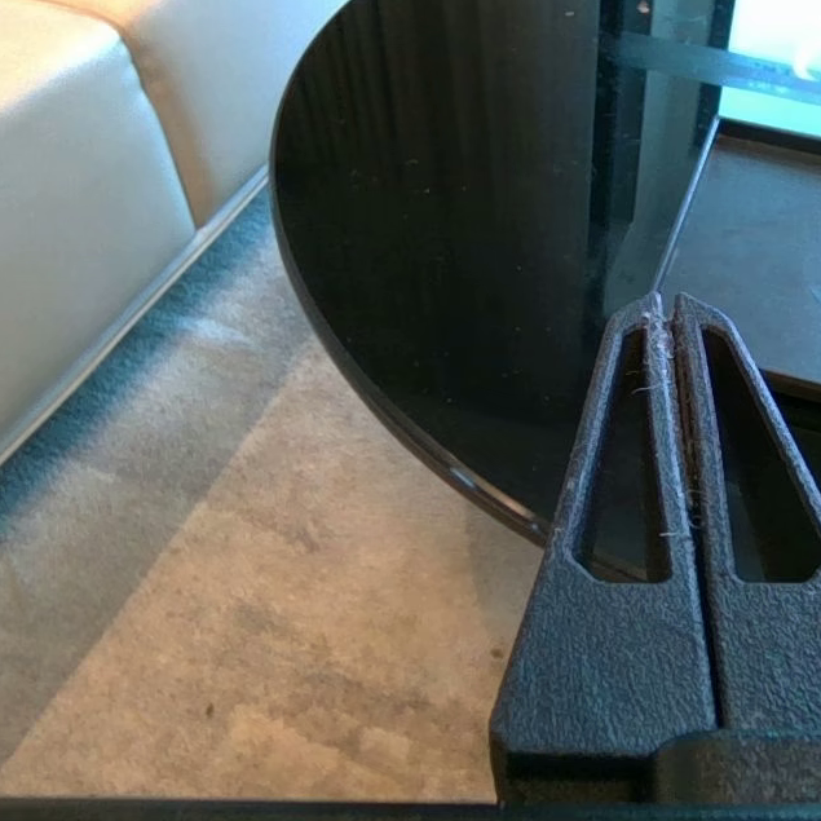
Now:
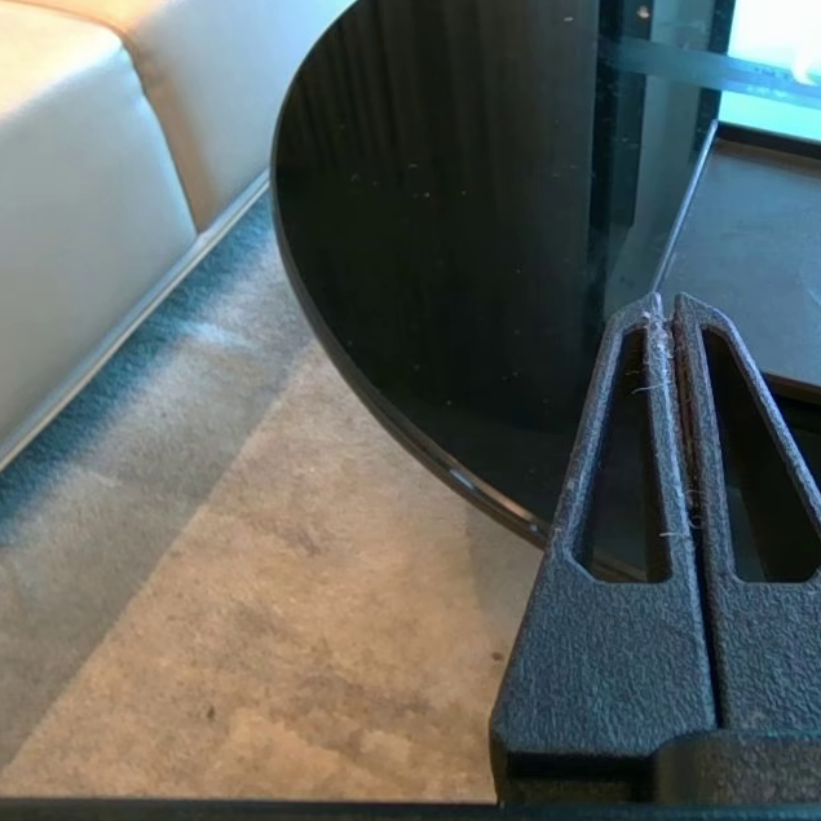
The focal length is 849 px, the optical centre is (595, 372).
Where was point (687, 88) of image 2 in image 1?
[687, 83]
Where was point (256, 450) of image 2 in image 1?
[255, 446]
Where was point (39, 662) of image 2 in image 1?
[37, 659]
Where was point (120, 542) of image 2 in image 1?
[119, 538]
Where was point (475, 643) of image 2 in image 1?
[474, 640]
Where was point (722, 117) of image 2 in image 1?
[722, 112]
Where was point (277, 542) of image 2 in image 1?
[276, 538]
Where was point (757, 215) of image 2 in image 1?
[758, 211]
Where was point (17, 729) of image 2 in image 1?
[15, 726]
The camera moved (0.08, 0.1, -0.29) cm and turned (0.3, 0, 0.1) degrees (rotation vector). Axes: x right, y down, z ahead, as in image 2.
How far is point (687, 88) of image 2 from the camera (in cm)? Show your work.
Match in image 1: (687, 83)
Lens distortion: small
Without the rotation = (687, 83) rotated by (-0.3, 0, -0.1) degrees = (686, 88)
Parallax in x = 686 − 687 = -1 px, too small to triangulate
Estimated depth ≈ 68.7 cm
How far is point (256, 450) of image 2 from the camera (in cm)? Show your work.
Match in image 1: (255, 446)
Lens distortion: small
Without the rotation = (255, 446) rotated by (-0.3, 0, -0.1) degrees = (255, 451)
Parallax in x = 255 − 256 = -1 px, too small to triangulate
Estimated depth ≈ 95.7 cm
